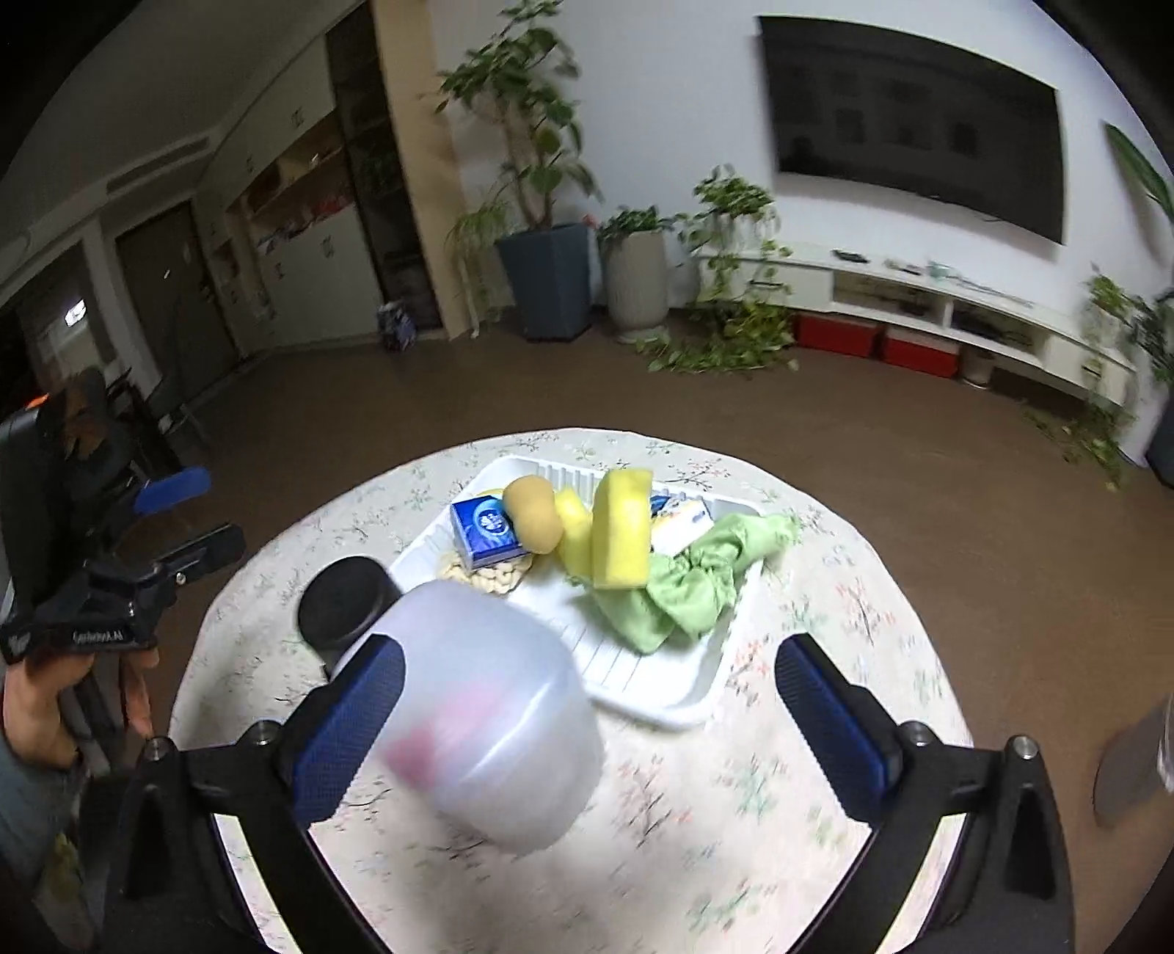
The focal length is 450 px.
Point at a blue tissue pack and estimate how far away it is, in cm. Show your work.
Pixel: (486, 530)
Edge pixels: (479, 496), (497, 563)
Apparent size = √((497 - 479)² + (563 - 496)²) = 69 px
Real size ≈ 5.5 cm
Distance = focal length · real size / apparent size = 450 · 5.5 / 69 = 35.9 cm
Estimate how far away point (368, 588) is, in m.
0.23
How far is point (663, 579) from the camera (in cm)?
29.1
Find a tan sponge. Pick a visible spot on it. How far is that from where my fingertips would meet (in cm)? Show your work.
Where the fingertips would meet: pixel (592, 633), depth ≈ 12.9 cm
Tan sponge: pixel (533, 511), depth ≈ 31.9 cm
Forward = object depth - fingertip depth = 31.9 - 12.9 = 19.0 cm
Right of the fingertips ≈ -4.0 cm
Down from the fingertips ≈ -3.5 cm
Total distance = √(forward² + right² + down²) = √(19.0² + (-4.0)² + (-3.5)²) = 19.7 cm
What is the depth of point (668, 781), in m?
0.23
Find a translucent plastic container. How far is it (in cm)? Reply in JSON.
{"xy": [483, 704], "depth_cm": 16.0}
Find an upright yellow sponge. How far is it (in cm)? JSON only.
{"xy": [621, 530], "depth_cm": 24.8}
